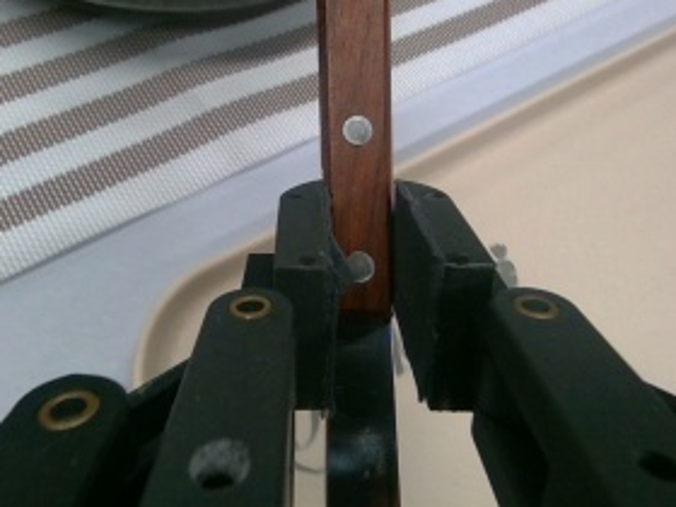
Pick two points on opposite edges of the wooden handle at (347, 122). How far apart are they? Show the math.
True size ≈ 1.3 cm
Endpoints: (321, 123), (389, 122)
Apparent size = √((389 - 321)² + (123 - 122)²) = 68 px
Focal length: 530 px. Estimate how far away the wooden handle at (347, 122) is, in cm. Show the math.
Distance = focal length × true size / apparent size = 530 × 1.3 / 68 = 10.1 cm
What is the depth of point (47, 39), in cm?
19.0
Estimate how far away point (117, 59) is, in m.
0.19
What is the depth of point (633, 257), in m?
0.20
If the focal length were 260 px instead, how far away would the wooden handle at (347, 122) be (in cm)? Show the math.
Distance = focal length × true size / apparent size = 260 × 1.3 / 68 = 5.0 cm
